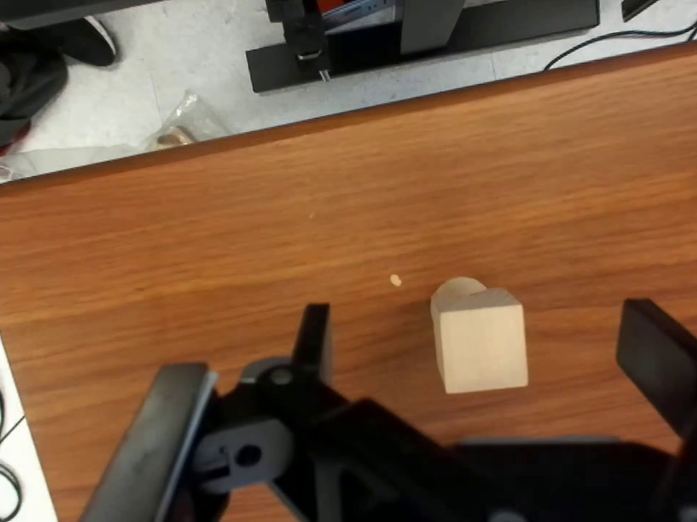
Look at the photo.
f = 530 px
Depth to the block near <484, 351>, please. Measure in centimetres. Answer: Approximately 21.1 centimetres.
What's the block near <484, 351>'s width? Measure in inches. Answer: That'd be about 1.4 inches.
